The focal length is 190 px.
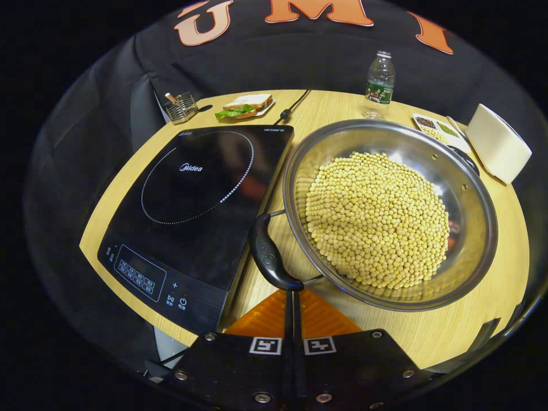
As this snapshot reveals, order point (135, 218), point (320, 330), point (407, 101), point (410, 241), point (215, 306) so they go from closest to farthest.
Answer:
point (320, 330), point (215, 306), point (410, 241), point (135, 218), point (407, 101)

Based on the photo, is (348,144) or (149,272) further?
(348,144)

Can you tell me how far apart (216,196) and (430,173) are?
0.315 metres

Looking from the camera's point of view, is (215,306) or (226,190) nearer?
(215,306)

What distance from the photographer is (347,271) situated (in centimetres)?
16.7

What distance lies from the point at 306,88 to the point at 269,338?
29.17 inches

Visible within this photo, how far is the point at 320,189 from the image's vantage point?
0.228 metres

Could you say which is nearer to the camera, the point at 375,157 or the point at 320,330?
the point at 320,330

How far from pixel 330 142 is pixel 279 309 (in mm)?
231

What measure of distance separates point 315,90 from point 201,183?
1.781ft

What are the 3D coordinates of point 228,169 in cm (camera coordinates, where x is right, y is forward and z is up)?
(-6.2, 23.6, 5.5)

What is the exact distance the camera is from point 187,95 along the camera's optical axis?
0.420 m

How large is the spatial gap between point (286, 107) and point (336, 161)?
0.288 metres

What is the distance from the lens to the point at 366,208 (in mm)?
205

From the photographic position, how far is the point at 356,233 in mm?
190

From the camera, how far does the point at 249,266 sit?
205 millimetres

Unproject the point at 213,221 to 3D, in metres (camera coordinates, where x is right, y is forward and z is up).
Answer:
(-0.066, 0.192, -0.020)

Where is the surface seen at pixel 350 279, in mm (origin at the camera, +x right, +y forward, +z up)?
(77, 161, -86)

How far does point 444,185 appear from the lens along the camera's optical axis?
0.607ft

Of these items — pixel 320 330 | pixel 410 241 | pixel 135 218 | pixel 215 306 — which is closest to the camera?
pixel 320 330

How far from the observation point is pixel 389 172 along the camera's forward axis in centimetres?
23.0

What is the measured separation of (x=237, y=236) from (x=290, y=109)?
0.365m

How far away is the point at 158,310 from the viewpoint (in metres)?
0.136
